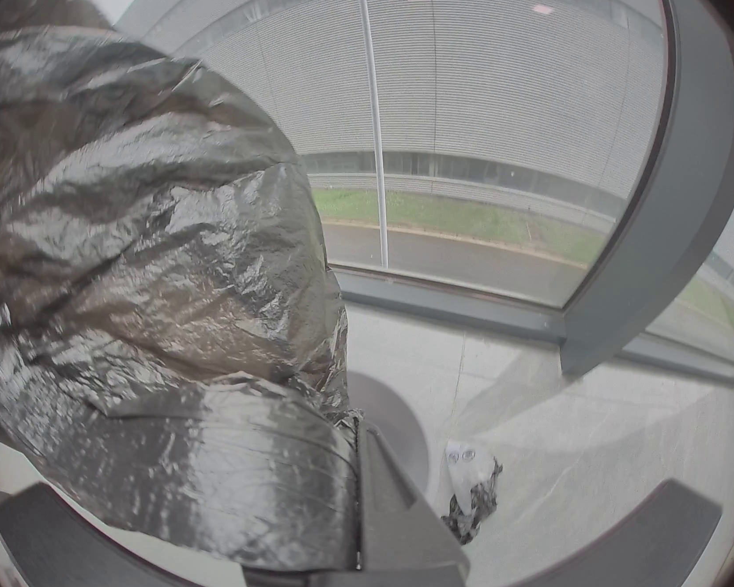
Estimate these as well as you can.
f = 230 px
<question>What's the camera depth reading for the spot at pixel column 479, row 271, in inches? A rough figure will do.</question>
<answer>20in</answer>
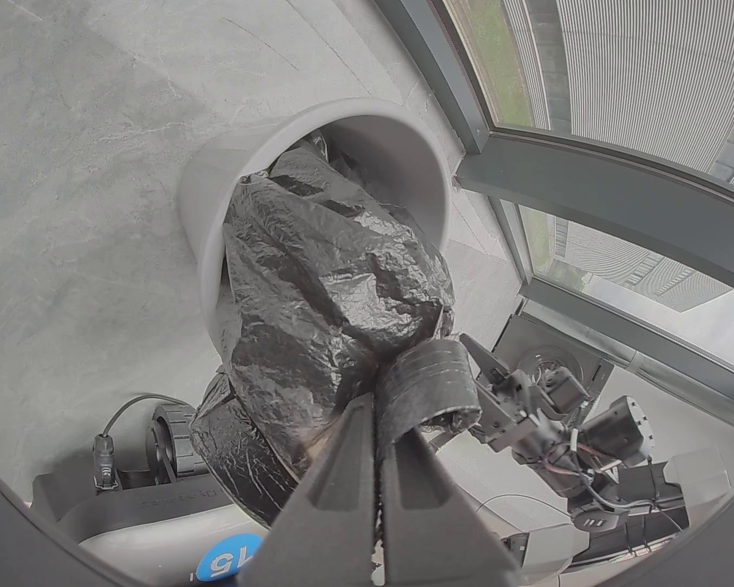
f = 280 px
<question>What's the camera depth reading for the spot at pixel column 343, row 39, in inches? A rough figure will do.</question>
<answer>12in</answer>
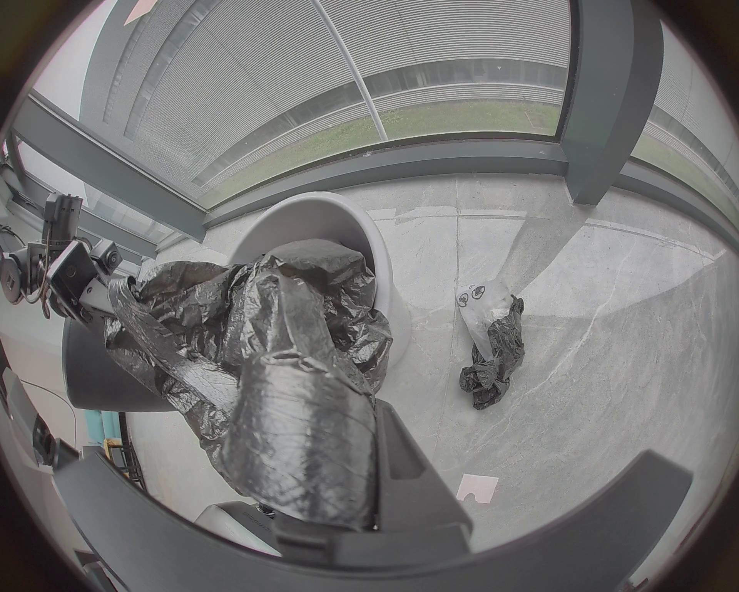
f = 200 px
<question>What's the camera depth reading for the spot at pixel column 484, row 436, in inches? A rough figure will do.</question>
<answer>10in</answer>
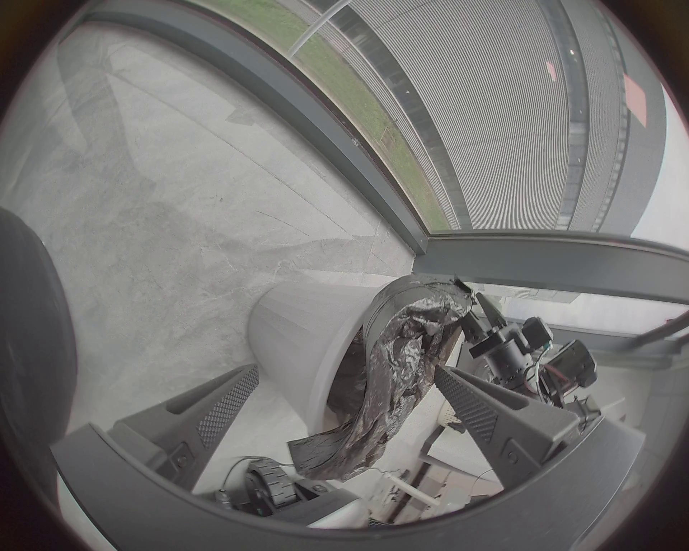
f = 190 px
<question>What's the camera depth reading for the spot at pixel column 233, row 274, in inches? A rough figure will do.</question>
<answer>11in</answer>
